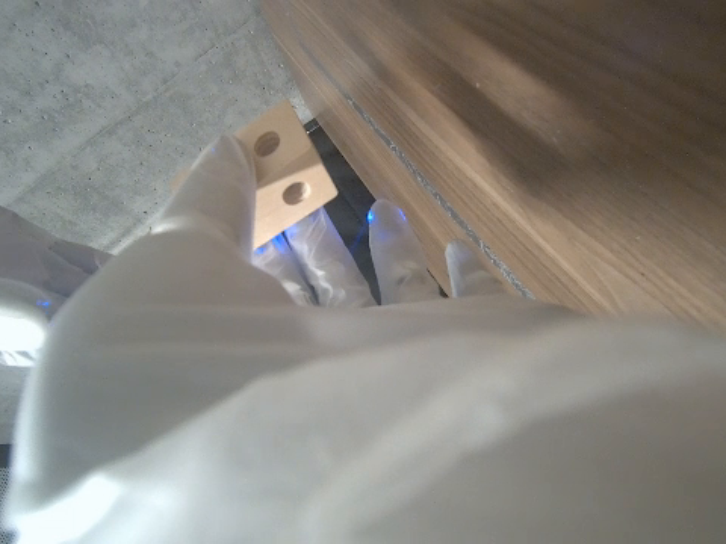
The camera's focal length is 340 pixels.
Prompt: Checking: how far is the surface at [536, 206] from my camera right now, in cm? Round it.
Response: 20 cm, roughly.

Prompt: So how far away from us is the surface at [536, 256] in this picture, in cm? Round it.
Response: Roughly 24 cm from the viewpoint.

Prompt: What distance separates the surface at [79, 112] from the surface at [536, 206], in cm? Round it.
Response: Just about 81 cm.

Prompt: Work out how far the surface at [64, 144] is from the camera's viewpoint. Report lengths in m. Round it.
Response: The depth is 0.65 m.

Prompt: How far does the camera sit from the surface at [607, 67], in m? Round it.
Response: Maybe 0.12 m.

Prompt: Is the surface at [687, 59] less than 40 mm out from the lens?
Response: No.

